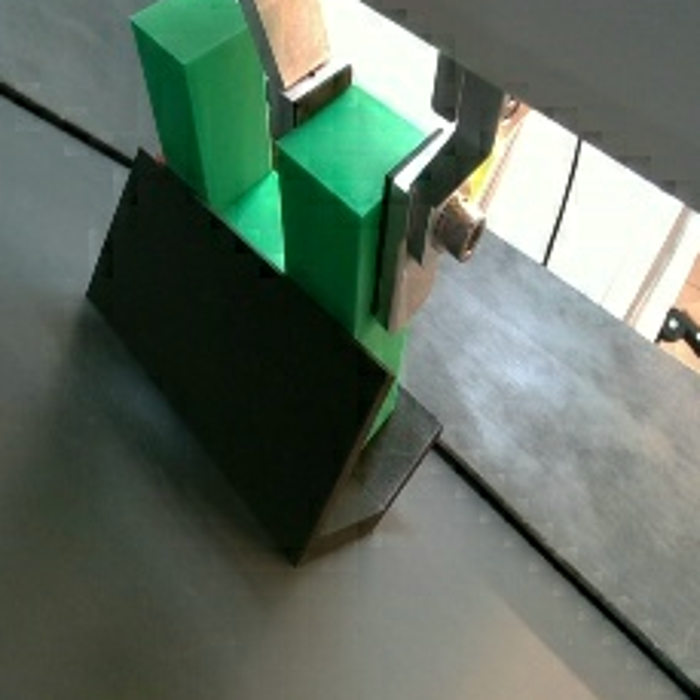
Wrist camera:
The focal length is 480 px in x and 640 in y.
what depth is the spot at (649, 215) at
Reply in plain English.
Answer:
Its depth is about 499 millimetres.
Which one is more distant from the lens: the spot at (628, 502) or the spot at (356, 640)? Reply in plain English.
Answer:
The spot at (628, 502) is further.
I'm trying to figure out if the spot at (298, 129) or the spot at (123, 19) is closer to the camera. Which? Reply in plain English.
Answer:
That would be the spot at (298, 129).
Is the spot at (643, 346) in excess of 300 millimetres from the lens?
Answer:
yes
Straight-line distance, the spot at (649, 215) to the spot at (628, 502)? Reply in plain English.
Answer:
Roughly 268 millimetres.
